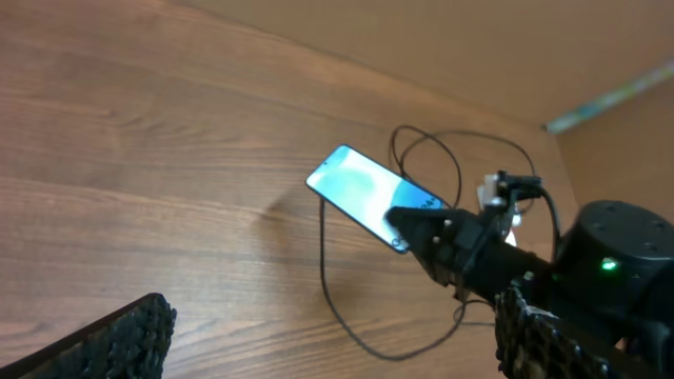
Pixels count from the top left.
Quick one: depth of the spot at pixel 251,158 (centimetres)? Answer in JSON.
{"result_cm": 55.9}
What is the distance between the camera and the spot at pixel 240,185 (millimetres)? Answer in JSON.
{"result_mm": 534}
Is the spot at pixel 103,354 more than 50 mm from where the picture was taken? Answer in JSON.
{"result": true}
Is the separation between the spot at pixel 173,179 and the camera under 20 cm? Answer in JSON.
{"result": false}
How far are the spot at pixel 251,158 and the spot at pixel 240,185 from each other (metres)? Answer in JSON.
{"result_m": 0.052}
